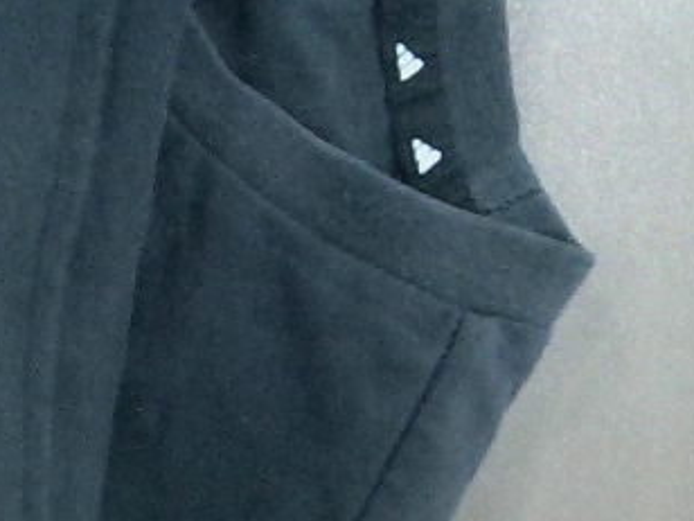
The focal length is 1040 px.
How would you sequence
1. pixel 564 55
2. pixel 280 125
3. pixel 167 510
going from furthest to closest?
1. pixel 564 55
2. pixel 280 125
3. pixel 167 510

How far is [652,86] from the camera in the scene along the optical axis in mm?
214

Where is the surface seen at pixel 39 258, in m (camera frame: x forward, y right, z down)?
(0.163, -0.049, 0.000)

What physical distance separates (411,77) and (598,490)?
0.270 feet

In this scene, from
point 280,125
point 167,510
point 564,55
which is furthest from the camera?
point 564,55

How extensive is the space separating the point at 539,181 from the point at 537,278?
27mm

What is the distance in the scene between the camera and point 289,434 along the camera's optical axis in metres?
0.170

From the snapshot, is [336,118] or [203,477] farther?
[336,118]

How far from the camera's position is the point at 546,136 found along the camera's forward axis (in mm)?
205

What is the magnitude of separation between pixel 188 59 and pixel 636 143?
0.088 metres

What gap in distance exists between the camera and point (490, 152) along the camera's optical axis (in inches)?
7.69

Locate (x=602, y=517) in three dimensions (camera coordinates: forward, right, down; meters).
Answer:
(0.189, 0.045, 0.046)

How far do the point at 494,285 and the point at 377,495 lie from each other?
41mm

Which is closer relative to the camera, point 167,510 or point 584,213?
point 167,510

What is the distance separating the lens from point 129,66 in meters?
0.178

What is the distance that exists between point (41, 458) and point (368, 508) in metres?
0.053

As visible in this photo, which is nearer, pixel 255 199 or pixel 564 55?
pixel 255 199

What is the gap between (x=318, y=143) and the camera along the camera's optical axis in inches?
7.27

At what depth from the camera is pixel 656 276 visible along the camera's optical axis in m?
0.204

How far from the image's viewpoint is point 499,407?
0.178 meters

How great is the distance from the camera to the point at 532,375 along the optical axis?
192 mm

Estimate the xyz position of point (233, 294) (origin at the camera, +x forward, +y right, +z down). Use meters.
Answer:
(0.175, -0.019, 0.006)

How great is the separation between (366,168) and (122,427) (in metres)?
0.060
